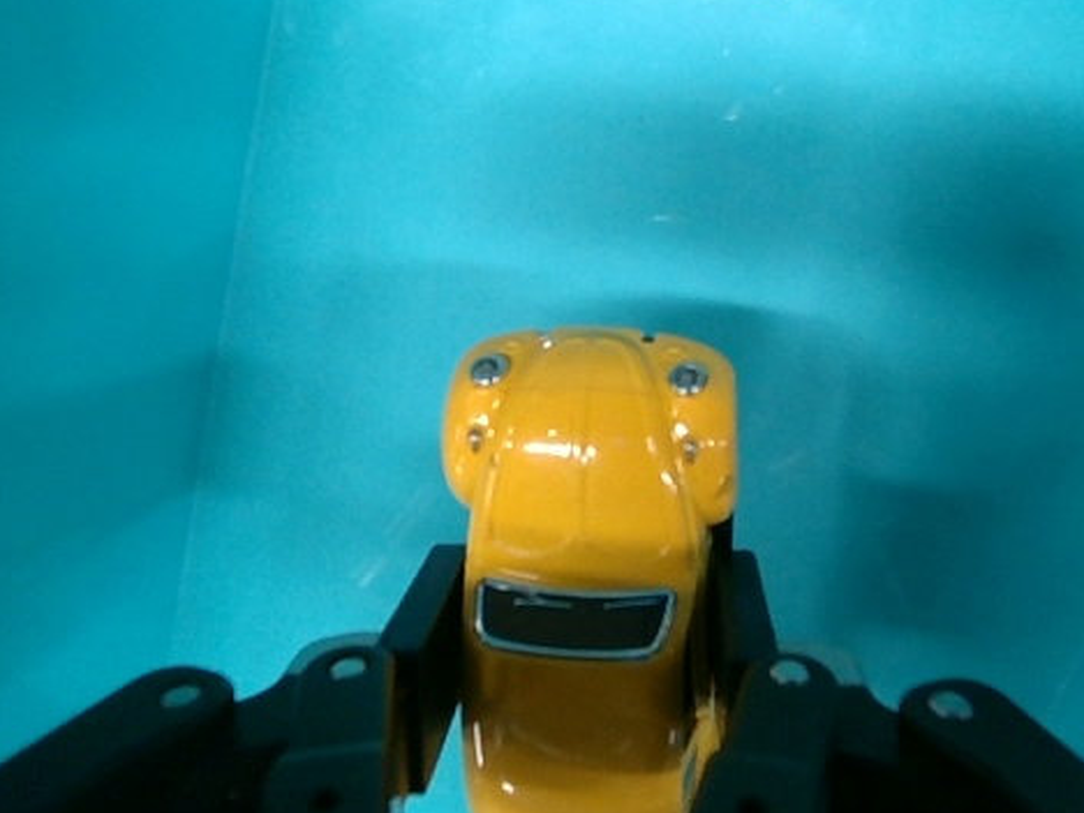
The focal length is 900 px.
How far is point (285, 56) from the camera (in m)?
0.196
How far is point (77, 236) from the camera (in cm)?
15.4
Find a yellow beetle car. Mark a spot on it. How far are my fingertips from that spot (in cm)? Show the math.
Where the fingertips would meet: pixel (591, 630), depth ≈ 16.4 cm
Yellow beetle car: pixel (590, 437), depth ≈ 13.6 cm
Ahead = object depth − fingertip depth = 13.6 − 16.4 = -2.8 cm
Right of the fingertips ≈ 0.2 cm
Down from the fingertips ≈ -4.0 cm
Total distance = √(ahead² + right² + down²) = √((-2.8)² + 0.2² + (-4.0)²) = 4.9 cm
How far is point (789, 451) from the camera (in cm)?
20.9
